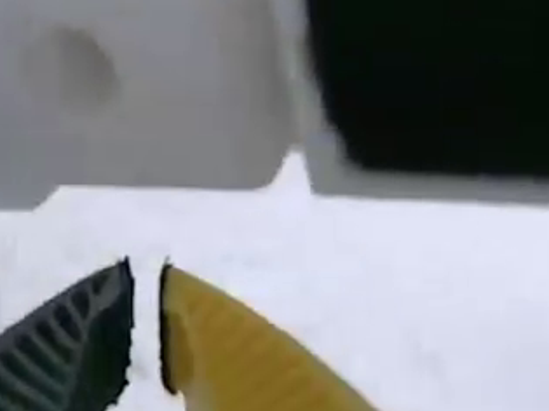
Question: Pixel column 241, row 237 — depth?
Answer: 13.9 in.

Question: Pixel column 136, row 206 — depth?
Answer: 14.0 in.

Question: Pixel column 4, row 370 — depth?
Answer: 3.9 in.

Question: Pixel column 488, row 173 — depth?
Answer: 2.8 in.

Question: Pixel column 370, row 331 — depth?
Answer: 13.0 in.

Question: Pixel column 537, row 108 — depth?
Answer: 2.6 in.

